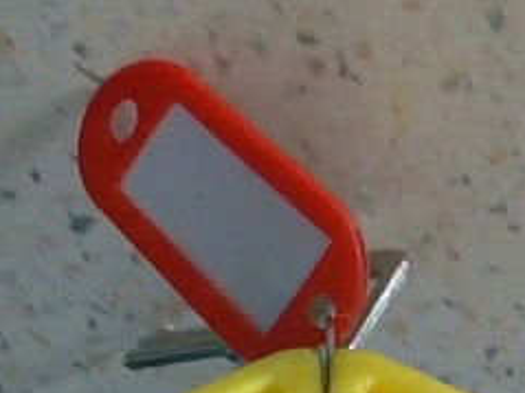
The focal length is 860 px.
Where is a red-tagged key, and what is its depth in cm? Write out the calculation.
Position in the image: (249, 238)
Edges: (98, 87), (348, 337)
Apparent size = √((348 − 98)² + (337 − 87)²) = 354 px
True size ≈ 4.8 cm
Depth = focal length × true size / apparent size = 860 × 4.8 / 354 = 11.7 cm
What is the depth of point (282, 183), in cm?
11.3
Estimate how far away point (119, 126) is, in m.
0.119
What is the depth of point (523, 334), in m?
0.133
